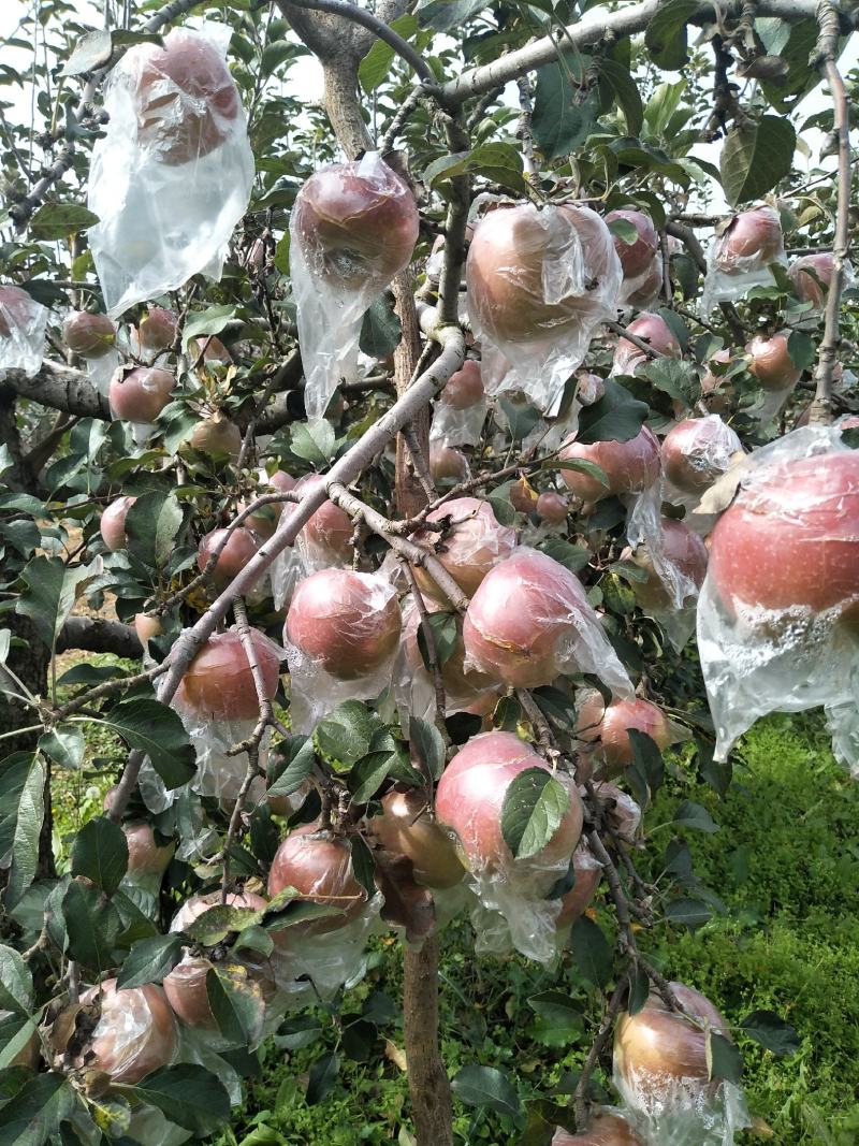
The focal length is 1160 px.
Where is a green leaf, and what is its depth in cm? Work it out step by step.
Pixel: (187, 1097)
Opposite edges: (143, 1079), (229, 1114)
Apparent span = √((229 - 143)² + (1114 - 1079)²) = 93 px
Real span ≈ 4.8 cm
Depth = focal length · real span / apparent span = 1160 · 4.8 / 93 = 59.9 cm
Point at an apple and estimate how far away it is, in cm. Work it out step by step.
Pixel: (484, 808)
Opposite edges: (461, 749), (549, 888)
Apparent span = √((549 - 461)² + (888 - 749)²) = 165 px
Real span ≈ 8.5 cm
Depth = focal length · real span / apparent span = 1160 · 8.5 / 165 = 59.8 cm
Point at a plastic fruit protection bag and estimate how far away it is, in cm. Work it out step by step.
Pixel: (168, 168)
Opposite edges: (142, 301), (192, 32)
Apparent span = √((192 - 142)² + (301 - 32)²) = 274 px
Real span ≈ 17.1 cm
Depth = focal length · real span / apparent span = 1160 · 17.1 / 274 = 72.4 cm
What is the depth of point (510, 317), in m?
0.709
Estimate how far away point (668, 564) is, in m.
0.867
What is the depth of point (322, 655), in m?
0.675
